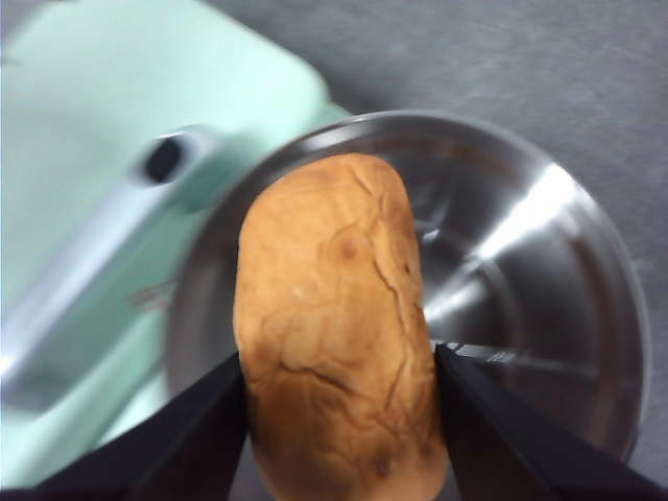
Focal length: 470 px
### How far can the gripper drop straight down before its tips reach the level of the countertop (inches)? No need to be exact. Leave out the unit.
7

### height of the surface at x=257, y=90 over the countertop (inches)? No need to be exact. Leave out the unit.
4

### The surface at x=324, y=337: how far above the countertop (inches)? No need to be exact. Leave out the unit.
8

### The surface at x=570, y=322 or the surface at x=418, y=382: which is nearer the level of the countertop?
surface at x=570, y=322

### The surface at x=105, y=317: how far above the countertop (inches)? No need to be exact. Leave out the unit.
4

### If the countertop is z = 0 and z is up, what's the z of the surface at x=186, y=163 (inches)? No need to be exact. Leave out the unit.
5

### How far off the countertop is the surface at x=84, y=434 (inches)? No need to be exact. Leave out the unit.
3

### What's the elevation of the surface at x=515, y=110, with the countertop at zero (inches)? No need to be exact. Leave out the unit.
0

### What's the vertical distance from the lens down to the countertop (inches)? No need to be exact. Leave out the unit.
12

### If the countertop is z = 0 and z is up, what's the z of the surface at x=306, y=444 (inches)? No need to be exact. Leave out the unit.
8

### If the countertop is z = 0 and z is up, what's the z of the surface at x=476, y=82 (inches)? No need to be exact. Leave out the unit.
0

